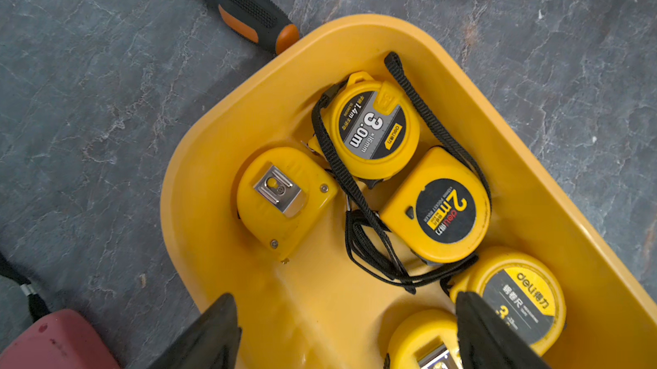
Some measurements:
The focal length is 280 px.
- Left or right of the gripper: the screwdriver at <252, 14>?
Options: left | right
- left
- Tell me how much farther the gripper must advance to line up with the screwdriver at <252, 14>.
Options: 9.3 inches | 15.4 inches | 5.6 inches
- 5.6 inches
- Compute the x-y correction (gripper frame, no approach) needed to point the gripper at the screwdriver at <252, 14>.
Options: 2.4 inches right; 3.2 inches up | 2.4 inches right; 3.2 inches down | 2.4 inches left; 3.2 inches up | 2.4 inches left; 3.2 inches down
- 2.4 inches left; 3.2 inches up
